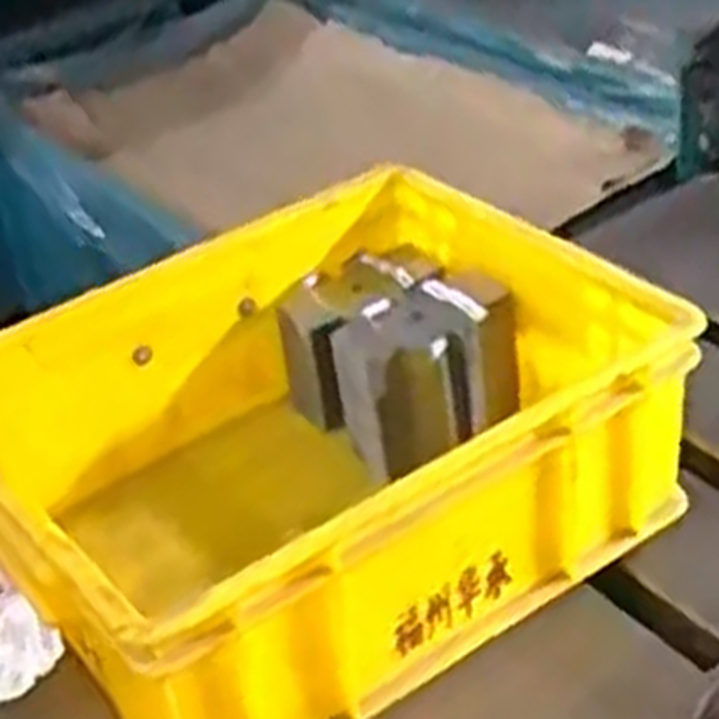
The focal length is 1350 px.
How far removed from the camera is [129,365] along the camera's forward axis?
82.0cm

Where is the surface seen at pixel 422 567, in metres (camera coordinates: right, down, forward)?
(0.030, 0.100, 0.652)

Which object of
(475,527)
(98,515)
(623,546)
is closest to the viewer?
(475,527)

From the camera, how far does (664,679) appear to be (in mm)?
695

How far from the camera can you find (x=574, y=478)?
2.274ft

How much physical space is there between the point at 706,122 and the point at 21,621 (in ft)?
5.70

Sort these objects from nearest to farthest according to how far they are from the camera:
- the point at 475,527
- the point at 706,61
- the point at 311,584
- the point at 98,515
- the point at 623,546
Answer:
the point at 311,584, the point at 475,527, the point at 623,546, the point at 98,515, the point at 706,61

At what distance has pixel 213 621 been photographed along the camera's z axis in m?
0.56

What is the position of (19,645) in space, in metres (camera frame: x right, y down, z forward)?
(-0.176, 0.148, 0.693)

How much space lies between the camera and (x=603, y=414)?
68.0 cm

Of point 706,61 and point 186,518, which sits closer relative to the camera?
point 186,518

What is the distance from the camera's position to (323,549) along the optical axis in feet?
1.93

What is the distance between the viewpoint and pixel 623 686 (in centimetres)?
69.4

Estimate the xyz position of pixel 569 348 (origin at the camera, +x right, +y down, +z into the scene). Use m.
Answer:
(0.135, -0.007, 0.875)

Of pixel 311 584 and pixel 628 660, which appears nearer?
pixel 311 584

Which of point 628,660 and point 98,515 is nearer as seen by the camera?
point 628,660

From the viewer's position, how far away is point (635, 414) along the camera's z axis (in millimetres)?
705

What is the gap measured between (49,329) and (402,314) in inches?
8.20

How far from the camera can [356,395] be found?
84.4 centimetres

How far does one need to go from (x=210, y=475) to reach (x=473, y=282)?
207mm

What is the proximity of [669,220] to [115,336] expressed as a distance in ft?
1.61

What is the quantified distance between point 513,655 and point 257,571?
0.591 ft

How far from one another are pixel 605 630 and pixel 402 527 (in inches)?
5.87
